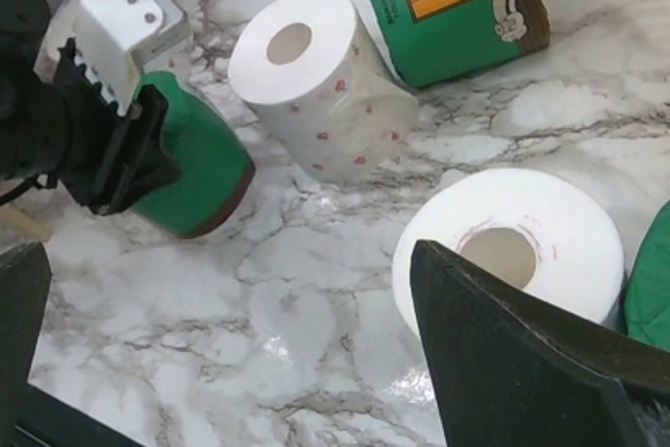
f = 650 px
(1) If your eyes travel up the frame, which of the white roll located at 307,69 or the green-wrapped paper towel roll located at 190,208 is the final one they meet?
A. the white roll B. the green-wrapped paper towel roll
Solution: A
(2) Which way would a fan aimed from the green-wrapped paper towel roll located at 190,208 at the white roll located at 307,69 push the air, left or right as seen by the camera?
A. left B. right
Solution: B
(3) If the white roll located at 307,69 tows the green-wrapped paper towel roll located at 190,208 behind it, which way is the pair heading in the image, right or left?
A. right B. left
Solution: A
